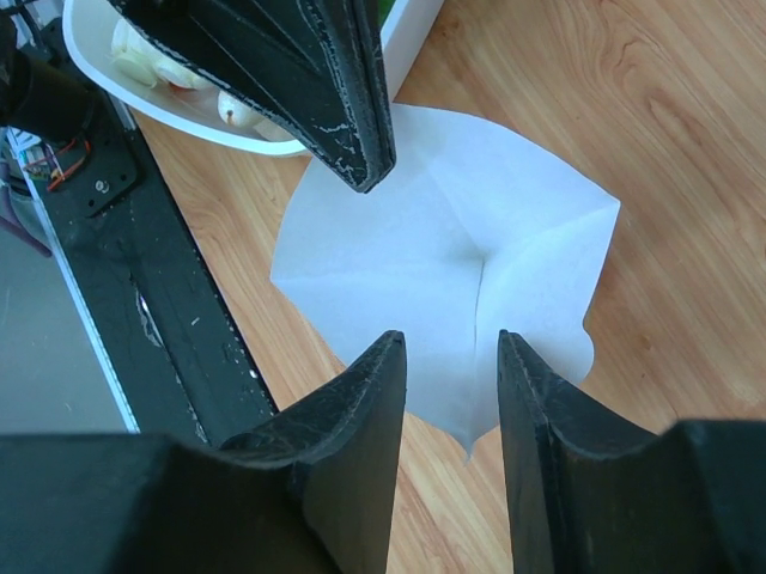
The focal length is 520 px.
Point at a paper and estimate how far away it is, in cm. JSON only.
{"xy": [451, 257], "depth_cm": 17.3}
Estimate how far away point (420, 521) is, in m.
0.37
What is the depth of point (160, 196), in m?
0.45
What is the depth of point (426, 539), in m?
0.37
